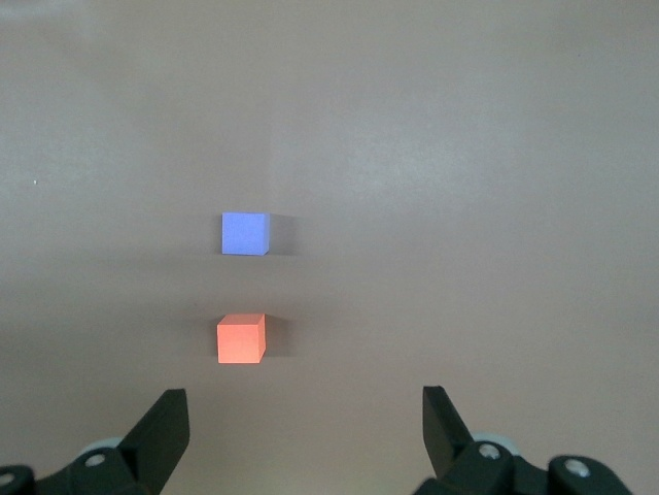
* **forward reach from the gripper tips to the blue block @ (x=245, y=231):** 42 centimetres
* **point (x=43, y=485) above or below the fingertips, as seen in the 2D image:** Below
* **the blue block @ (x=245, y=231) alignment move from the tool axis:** Left: 11 centimetres; up: 4 centimetres
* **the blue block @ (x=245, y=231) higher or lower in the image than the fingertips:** Higher
